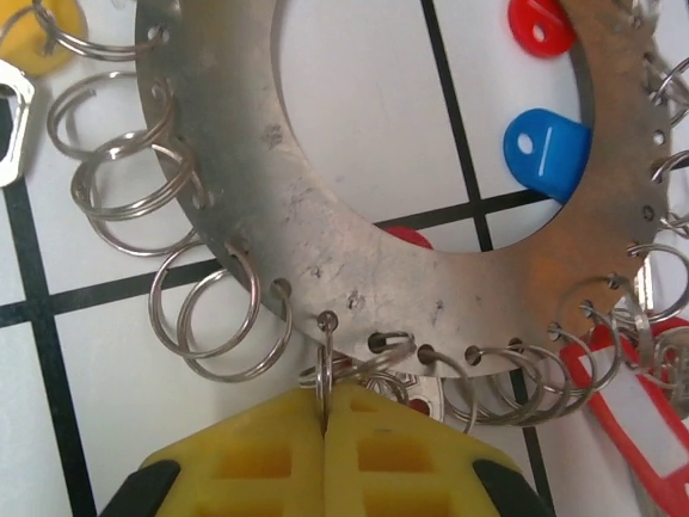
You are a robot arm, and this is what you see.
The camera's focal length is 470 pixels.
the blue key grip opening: 0.9 inches
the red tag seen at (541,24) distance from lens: 5.0 inches
